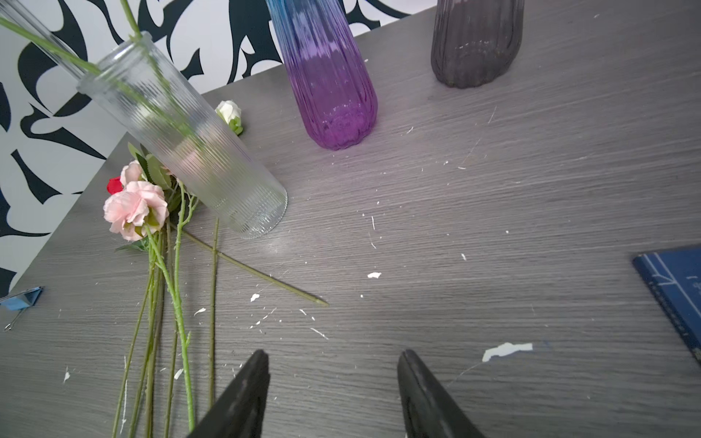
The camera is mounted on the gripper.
Query: With 12 o'clock as straight ahead, which is closer to the direction of the dark vase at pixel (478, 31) for a viewer at the camera looking where it looks: 3 o'clock or 9 o'clock?
A) 9 o'clock
B) 3 o'clock
Result: B)
Query: In normalised coordinates running from -1 at the left edge to +1 at the right edge, is the dark vase's horizontal coordinate positive or negative?
A) negative
B) positive
Result: B)
